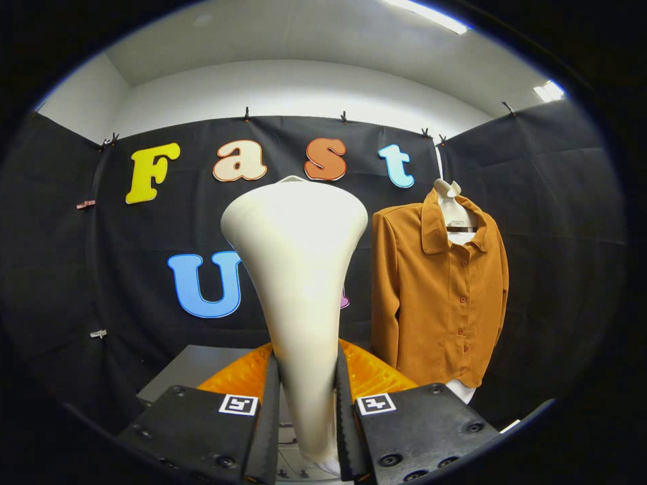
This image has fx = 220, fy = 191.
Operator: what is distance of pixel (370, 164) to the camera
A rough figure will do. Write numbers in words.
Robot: One hundred eight centimetres
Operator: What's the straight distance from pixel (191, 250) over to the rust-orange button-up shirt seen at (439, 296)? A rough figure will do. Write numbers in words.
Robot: Eighty-eight centimetres
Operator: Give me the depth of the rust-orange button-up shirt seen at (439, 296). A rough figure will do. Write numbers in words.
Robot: Forty-three centimetres
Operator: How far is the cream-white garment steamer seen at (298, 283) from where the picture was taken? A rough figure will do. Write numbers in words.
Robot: Eleven centimetres
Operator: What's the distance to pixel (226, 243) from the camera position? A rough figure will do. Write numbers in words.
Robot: Eighty-three centimetres
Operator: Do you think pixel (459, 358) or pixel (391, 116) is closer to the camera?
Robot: Pixel (459, 358)
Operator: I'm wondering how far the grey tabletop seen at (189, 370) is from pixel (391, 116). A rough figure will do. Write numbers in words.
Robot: One hundred seventy-two centimetres
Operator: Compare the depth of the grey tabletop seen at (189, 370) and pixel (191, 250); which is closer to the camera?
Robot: The grey tabletop seen at (189, 370)
